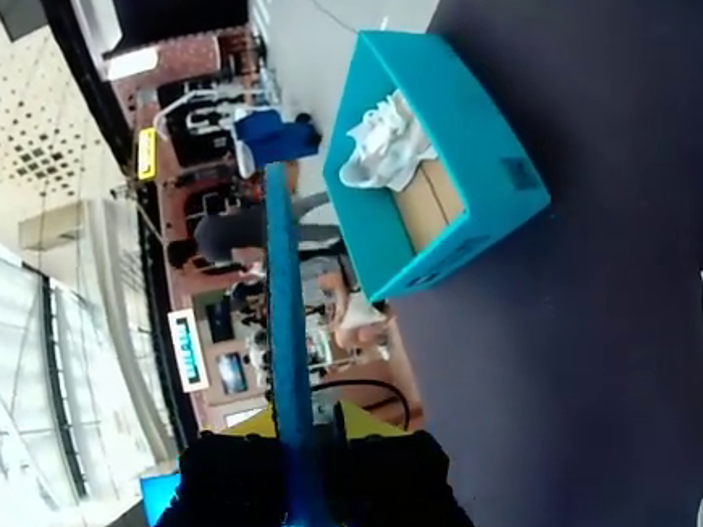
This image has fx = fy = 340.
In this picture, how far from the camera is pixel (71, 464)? 3.31m
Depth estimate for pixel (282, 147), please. 3.34m
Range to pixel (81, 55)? 3.79m
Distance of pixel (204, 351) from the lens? 6.41m
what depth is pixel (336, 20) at 2.25m
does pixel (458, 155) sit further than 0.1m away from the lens yes
